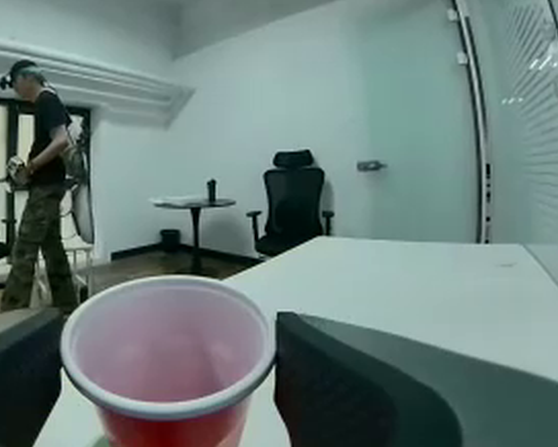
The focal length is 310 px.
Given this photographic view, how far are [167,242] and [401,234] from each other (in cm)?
267.4

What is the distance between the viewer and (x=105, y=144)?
305.2 cm

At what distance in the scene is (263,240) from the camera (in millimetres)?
2587

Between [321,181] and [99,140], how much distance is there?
2.414 meters

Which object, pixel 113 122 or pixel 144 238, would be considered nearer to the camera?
pixel 113 122

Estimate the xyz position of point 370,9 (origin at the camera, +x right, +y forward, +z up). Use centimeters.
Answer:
(88.9, 238.1, 175.3)

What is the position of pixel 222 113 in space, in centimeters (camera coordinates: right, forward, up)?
(-58.0, 327.2, 120.3)

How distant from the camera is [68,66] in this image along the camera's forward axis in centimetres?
218.1

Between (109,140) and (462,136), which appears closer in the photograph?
(462,136)

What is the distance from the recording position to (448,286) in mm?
631

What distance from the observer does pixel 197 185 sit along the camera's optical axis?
355.9 centimetres

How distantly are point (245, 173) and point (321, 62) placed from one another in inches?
51.57

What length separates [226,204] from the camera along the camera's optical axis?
2807 millimetres

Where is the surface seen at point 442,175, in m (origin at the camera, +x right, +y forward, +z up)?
(1.228, 2.359, 0.321)

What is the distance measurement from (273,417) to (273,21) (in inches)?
132.72

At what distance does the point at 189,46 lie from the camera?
341.1 cm

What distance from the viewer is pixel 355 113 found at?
102.33 inches

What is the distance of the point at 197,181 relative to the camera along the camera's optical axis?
355.3 centimetres

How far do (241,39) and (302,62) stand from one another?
837 millimetres

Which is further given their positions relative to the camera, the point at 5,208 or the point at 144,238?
the point at 144,238

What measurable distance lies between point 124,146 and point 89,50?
1.198 meters
